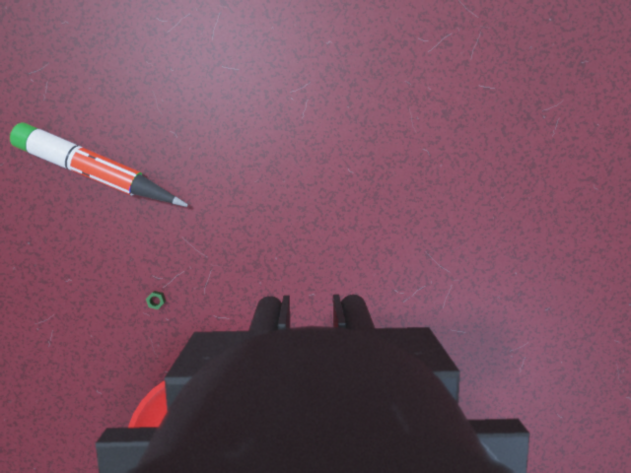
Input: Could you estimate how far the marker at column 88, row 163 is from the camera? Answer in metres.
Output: About 0.248 meters from the camera.
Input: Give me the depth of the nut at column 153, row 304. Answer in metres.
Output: Its depth is about 0.273 meters.
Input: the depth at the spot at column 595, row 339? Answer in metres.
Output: About 0.284 meters.
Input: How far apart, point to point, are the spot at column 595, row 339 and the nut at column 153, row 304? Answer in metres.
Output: Close to 0.283 meters.
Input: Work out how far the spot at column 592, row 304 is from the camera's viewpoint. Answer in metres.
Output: I'd say 0.280 meters.
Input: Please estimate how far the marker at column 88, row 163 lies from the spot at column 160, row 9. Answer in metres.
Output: About 0.096 meters apart.
